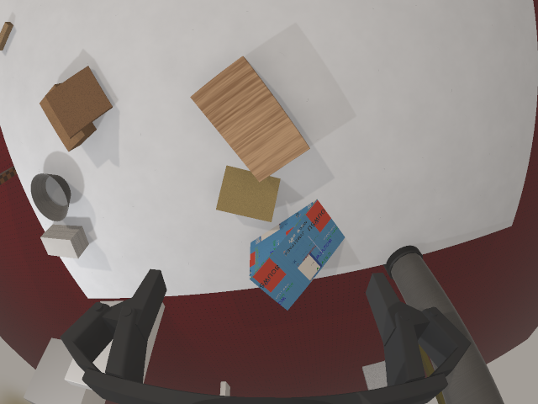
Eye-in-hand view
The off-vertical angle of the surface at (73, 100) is 52 degrees.
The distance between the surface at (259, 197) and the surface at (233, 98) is 17cm.
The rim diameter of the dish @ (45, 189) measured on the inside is 10cm.
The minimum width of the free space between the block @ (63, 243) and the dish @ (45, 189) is 3cm.
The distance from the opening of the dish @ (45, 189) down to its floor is 3cm.
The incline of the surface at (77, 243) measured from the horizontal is 89 degrees.
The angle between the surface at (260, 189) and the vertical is 56 degrees.
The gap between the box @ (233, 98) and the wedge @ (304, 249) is 10cm.
